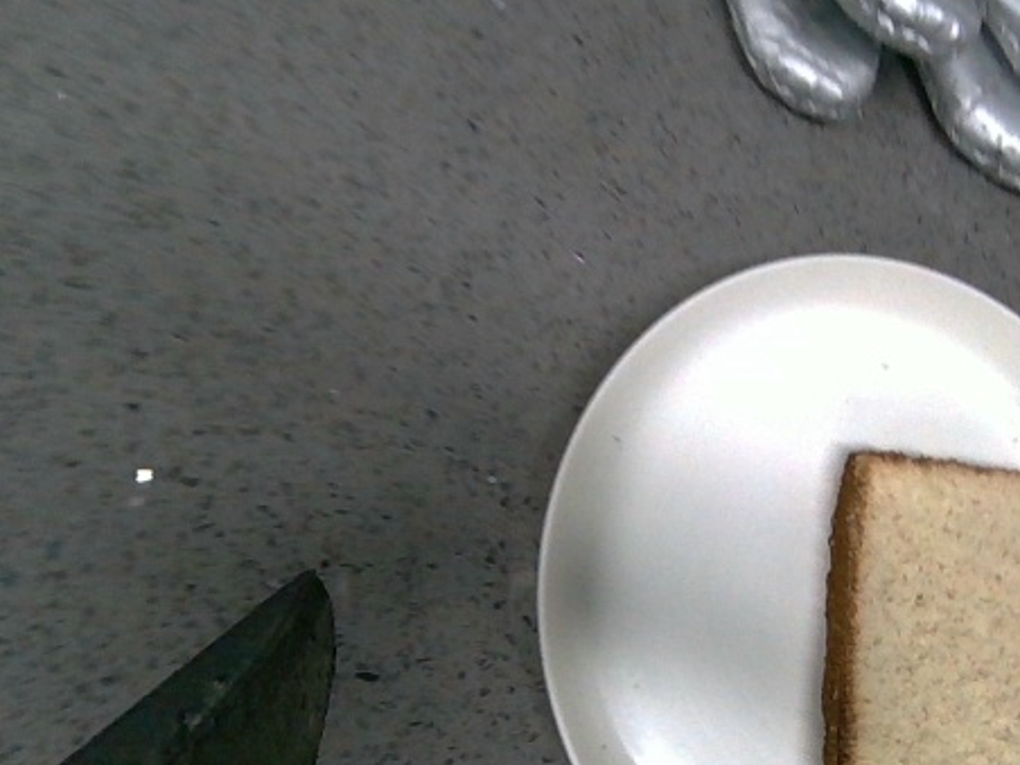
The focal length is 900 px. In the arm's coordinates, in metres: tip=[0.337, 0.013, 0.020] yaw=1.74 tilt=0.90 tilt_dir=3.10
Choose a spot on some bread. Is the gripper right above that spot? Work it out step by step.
Bread: at (978, 757)
Spot straight below the gripper: (507, 684)
Gap right in the picture ≈ 0.120 m
Gap up in the picture ≈ -0.015 m
Picture right, in the arm's axes = (cos(yaw), sin(yaw)) = (cos(1.74), sin(1.74)) = (-0.168, 0.986)
Picture up, in the arm's axes = (-sin(yaw), cos(yaw)) = (-0.986, -0.168)
Move = gap right · picture right + gap up · picture up = 0.120 · (-0.168, 0.986) + (-0.015) · (-0.986, -0.168) = (-0.005, 0.121) m
New position = tip + move = (0.337, 0.013) + (-0.005, 0.121) = (0.332, 0.134) m
Length of the move = √((-0.005)² + 0.121²) = 0.121 m
Lined up (within 0.02 m)? 0.121 ≥ 0.02, so no
